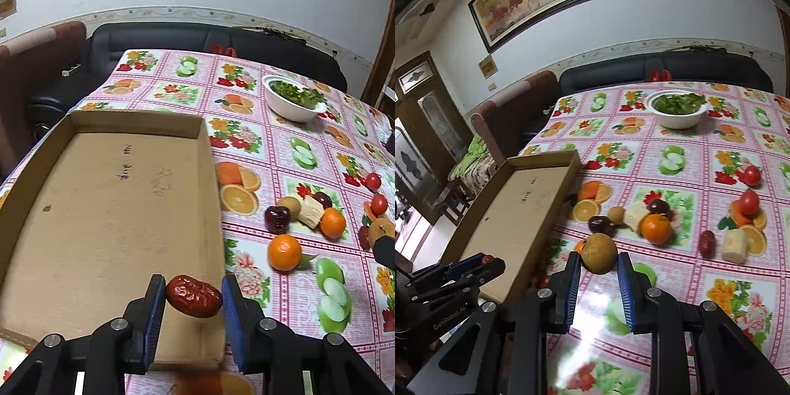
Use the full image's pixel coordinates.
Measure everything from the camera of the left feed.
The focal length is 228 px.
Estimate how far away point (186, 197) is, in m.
0.246
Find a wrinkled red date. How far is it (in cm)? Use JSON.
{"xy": [194, 300], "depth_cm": 11.0}
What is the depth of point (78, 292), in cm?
16.7
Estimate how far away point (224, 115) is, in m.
0.377
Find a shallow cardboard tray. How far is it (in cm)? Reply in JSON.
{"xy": [101, 216], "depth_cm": 21.5}
